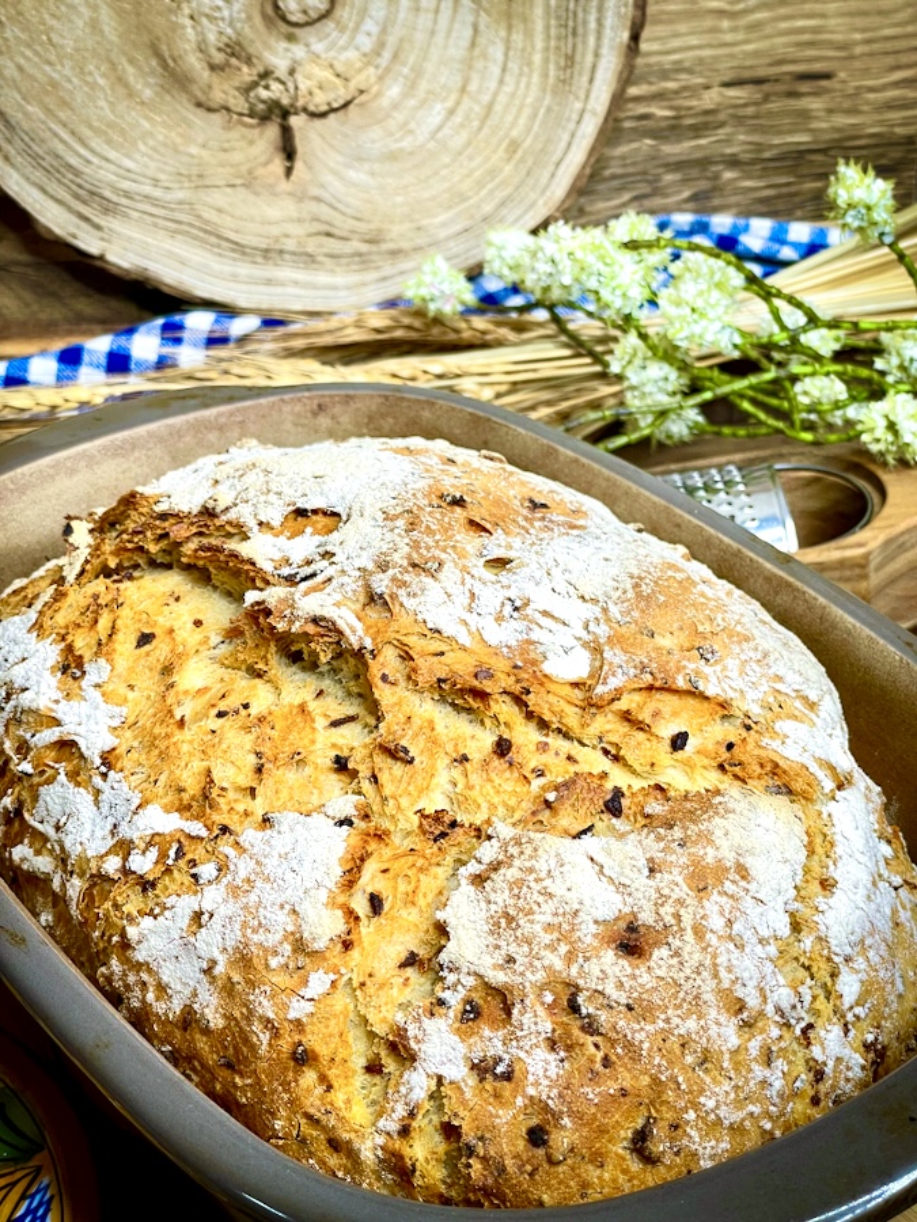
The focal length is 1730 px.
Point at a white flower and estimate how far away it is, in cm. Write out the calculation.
Pixel: (580, 264)
Edge pixels: (484, 258), (663, 265)
Size in the image = √((663 - 484)² + (265 - 258)²) = 179 px
True size ≈ 8.0 cm
Depth = focal length · true size / size in the image = 1730 · 8.0 / 179 = 77.3 cm
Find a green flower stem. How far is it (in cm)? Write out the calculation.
Pixel: (741, 269)
Edge pixels: (624, 242), (822, 318)
Size in the image = √((822 - 624)² + (318 - 242)²) = 212 px
True size ≈ 9.4 cm
Depth = focal length · true size / size in the image = 1730 · 9.4 / 212 = 76.7 cm
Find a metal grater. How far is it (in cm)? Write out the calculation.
Pixel: (758, 496)
Edge pixels: (660, 477), (875, 509)
Size in the image = √((875 - 660)² + (509 - 477)²) = 217 px
True size ≈ 9.6 cm
Depth = focal length · true size / size in the image = 1730 · 9.6 / 217 = 76.5 cm
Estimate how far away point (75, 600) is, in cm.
61.0
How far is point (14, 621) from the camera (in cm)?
61.5
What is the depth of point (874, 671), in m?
0.600
